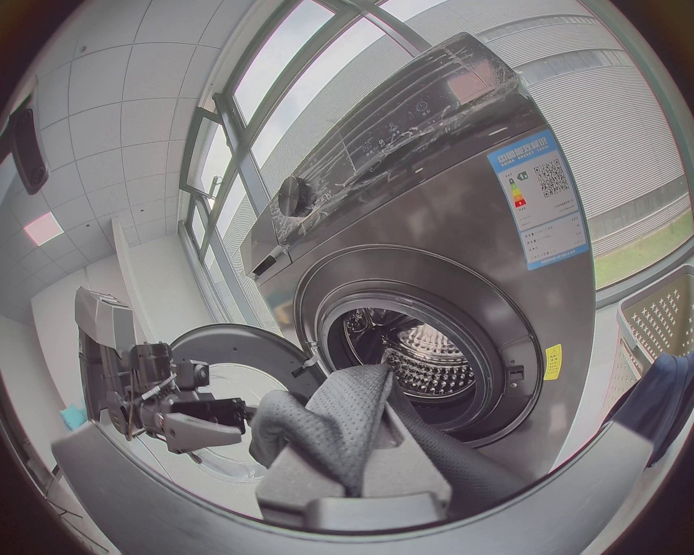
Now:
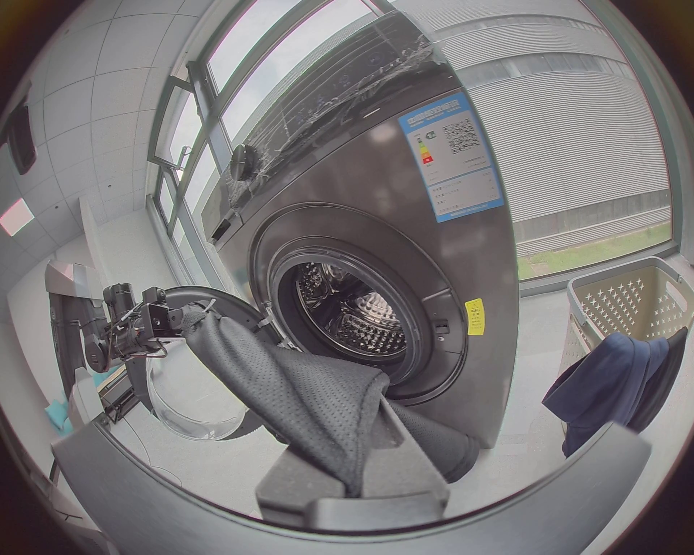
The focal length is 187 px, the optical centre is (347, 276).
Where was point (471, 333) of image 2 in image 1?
[546, 378]
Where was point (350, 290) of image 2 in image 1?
[396, 324]
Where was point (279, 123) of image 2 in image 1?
[340, 154]
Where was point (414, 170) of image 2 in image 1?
[506, 213]
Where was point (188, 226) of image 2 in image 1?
[219, 251]
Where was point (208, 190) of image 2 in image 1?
[240, 219]
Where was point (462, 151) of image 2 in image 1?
[553, 194]
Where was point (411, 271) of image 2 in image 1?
[491, 319]
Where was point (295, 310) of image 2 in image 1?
[342, 350]
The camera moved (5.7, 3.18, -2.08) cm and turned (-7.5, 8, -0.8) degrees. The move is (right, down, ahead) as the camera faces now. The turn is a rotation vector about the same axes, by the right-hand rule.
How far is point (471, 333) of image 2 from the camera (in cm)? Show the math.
Same point in image 1: (546, 378)
Lens distortion: too large to triangulate
Estimated depth ≈ 20.7 cm
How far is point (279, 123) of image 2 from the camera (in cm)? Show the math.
Same point in image 1: (340, 154)
Lens distortion: too large to triangulate
Estimated depth ≈ 19.7 cm
